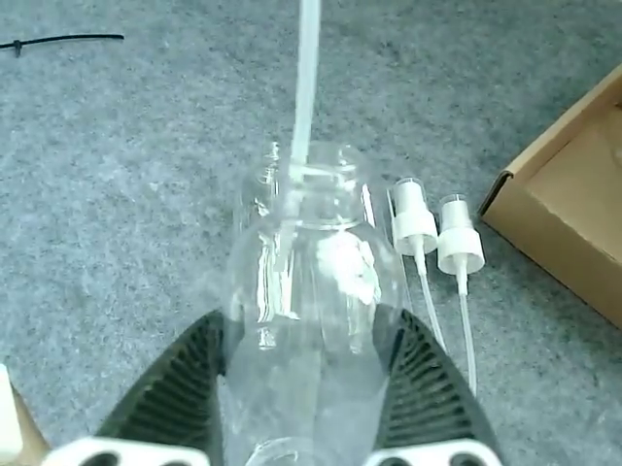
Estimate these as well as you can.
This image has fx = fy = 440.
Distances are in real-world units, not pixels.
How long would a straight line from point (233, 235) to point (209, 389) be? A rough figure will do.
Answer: Around 16 cm.
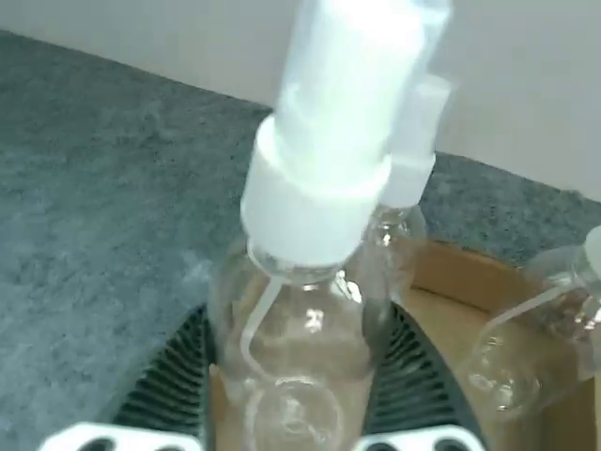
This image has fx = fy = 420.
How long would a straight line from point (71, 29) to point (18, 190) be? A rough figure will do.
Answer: Around 18 cm.
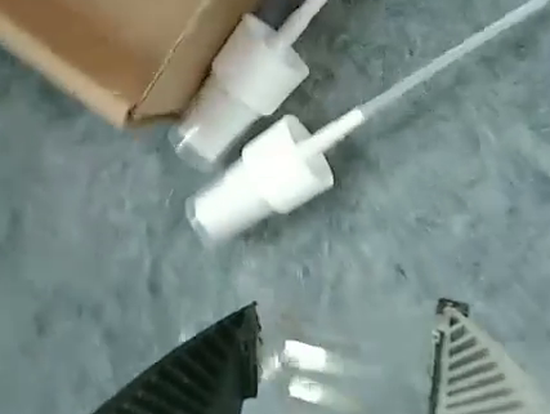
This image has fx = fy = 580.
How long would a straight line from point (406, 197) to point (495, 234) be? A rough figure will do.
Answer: Around 3 cm.
